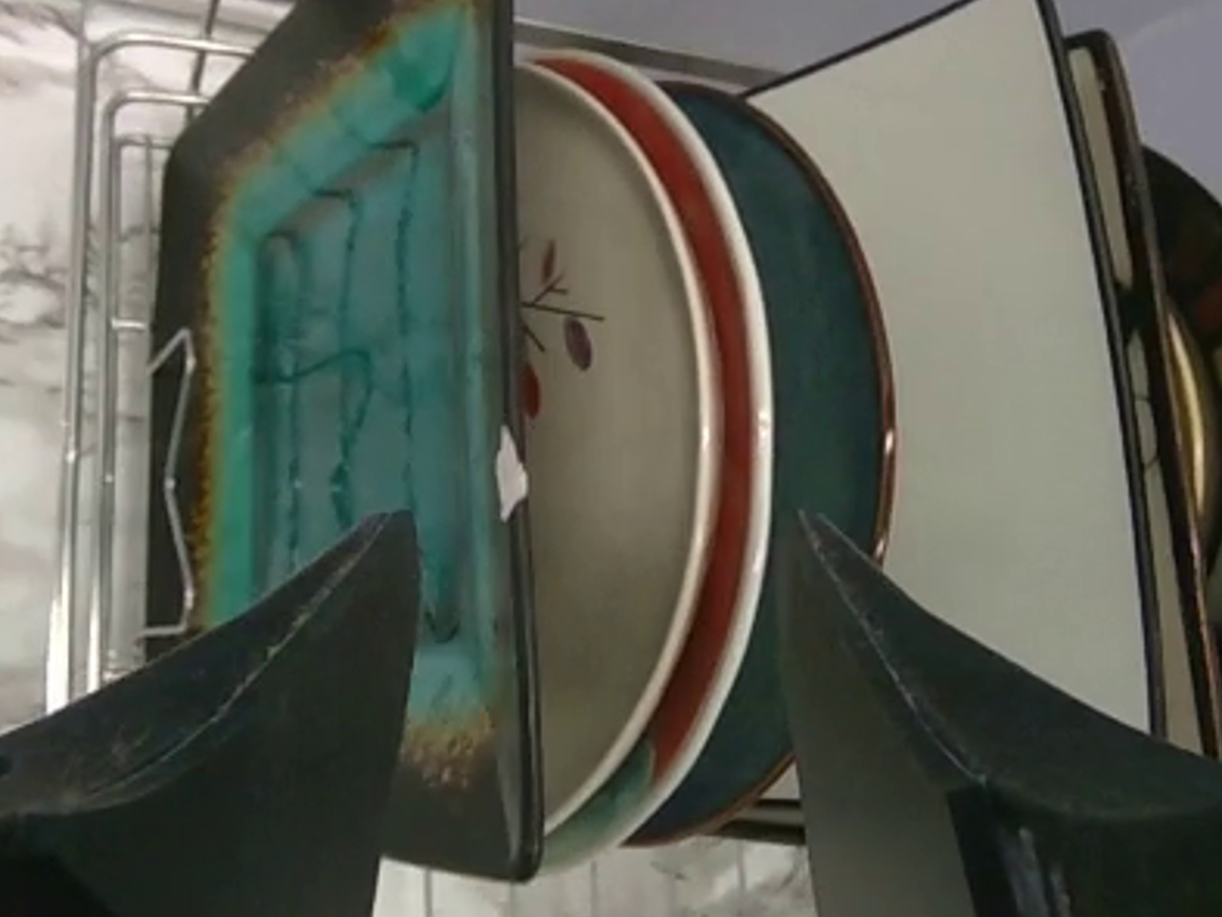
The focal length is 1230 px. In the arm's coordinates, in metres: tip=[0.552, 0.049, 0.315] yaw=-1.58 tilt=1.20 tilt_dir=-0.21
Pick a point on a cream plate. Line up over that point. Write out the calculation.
Cream plate: pixel (617, 327)
Where the gripper would land: (214, 665)
Gap right in the picture ≈ 0.055 m
Gap up in the picture ≈ 0.068 m
Picture right, in the arm's axes = (cos(yaw), sin(yaw)) = (cos(-1.58), sin(-1.58)) = (-0.009, -1.000)
Picture up, in the arm's axes = (-sin(yaw), cos(yaw)) = (1.000, -0.009)
Move = gap right · picture right + gap up · picture up = 0.055 · (-0.009, -1.000) + 0.068 · (1.000, -0.009) = (0.068, -0.056) m
Goal = tip + move = (0.552, 0.049) + (0.068, -0.056) = (0.620, -0.007) m
Length of the move = √(0.068² + (-0.056)²) = 0.088 m
Lined up already (within 0.02 m)? 0.088 ≥ 0.02, so no
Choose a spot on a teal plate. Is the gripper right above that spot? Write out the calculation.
Teal plate: pixel (340, 191)
Where the gripper would land: (214, 665)
Gap right in the picture ≈ -0.003 m
Gap up in the picture ≈ 0.105 m
Picture right, in the arm's axes = (cos(yaw), sin(yaw)) = (cos(-1.58), sin(-1.58)) = (-0.009, -1.000)
Picture up, in the arm's axes = (-sin(yaw), cos(yaw)) = (1.000, -0.009)
Move = gap right · picture right + gap up · picture up = -0.003 · (-0.009, -1.000) + 0.105 · (1.000, -0.009) = (0.105, 0.002) m
Goal = tip + move = (0.552, 0.049) + (0.105, 0.002) = (0.657, 0.051) m
Length of the move = √(0.105² + 0.002²) = 0.105 m
Lined up (within 0.02 m)? 0.105 ≥ 0.02, so no
